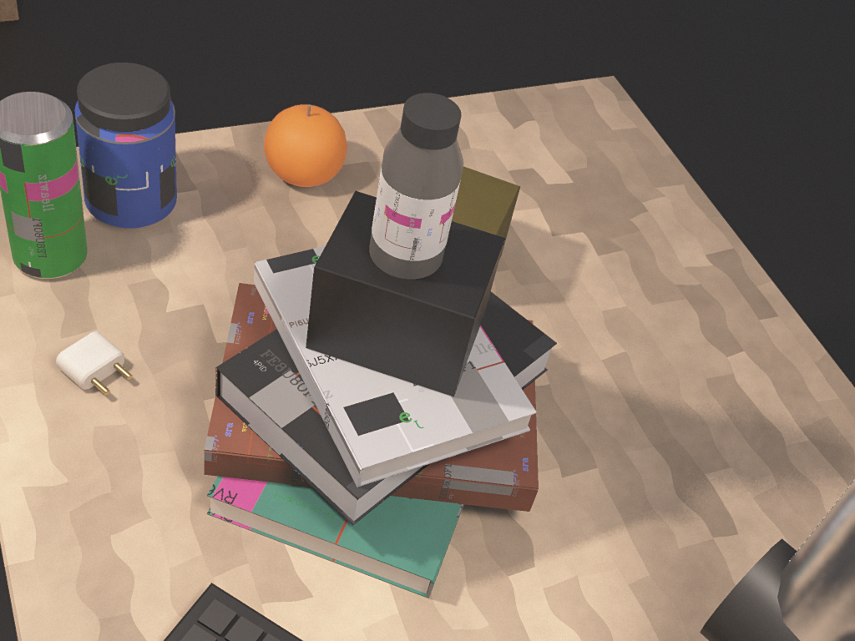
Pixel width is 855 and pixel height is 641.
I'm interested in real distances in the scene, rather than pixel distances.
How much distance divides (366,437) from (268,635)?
12.6cm

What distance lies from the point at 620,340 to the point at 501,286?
0.101m

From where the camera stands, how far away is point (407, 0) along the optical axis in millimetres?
2501

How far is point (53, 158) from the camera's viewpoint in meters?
0.739

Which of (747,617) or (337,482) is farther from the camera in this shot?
(337,482)

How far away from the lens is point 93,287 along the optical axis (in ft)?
2.697

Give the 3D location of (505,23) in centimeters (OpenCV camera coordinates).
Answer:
(17.3, -65.8, 249.7)

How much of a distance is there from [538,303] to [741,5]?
2074 millimetres

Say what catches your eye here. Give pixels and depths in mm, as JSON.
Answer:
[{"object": "plug", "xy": [92, 361], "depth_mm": 757}, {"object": "jar", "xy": [127, 144], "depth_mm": 798}]

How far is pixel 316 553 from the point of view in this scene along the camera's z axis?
0.704m

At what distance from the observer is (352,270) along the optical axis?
25.07 inches

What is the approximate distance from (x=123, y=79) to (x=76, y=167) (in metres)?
0.082

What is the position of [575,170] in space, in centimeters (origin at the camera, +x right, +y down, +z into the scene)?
(13.0, -13.2, 99.2)

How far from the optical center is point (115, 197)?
835 mm

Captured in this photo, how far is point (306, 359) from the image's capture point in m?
0.683

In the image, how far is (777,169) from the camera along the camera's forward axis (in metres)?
2.289

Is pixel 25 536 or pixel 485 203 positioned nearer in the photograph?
pixel 25 536
